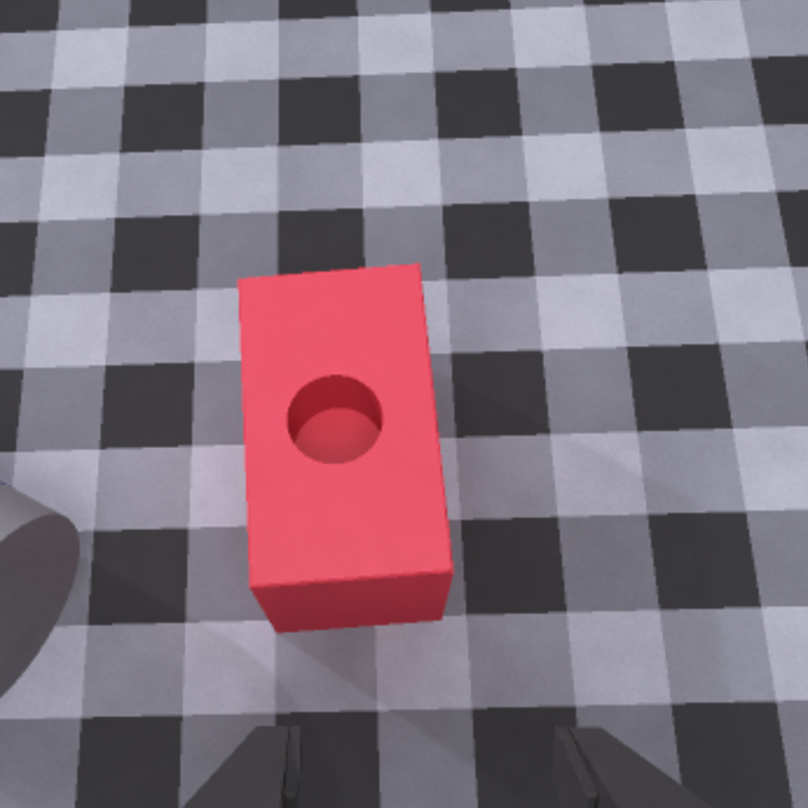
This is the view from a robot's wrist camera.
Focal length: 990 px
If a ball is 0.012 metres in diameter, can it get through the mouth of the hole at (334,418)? Yep.
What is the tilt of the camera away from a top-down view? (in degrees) 24°.
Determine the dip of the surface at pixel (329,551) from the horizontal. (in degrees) 0°.
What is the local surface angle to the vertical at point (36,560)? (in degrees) 0°.
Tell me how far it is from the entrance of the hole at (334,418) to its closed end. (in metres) 0.017 metres.
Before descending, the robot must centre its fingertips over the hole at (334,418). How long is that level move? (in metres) 0.071 metres.
